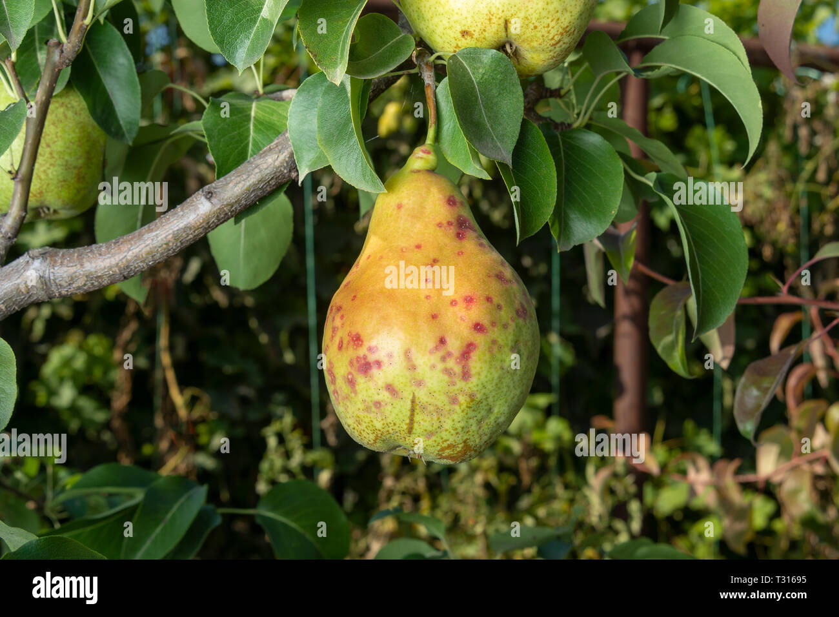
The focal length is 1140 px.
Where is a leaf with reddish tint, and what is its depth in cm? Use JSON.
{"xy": [760, 388], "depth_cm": 53.9}
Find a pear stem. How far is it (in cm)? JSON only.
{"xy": [428, 92], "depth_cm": 36.8}
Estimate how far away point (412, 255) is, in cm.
36.7
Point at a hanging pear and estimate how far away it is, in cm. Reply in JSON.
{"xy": [428, 326], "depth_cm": 34.8}
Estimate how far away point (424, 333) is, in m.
0.347
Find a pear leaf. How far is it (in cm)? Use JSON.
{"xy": [530, 181], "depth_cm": 37.2}
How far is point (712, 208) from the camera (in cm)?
41.8
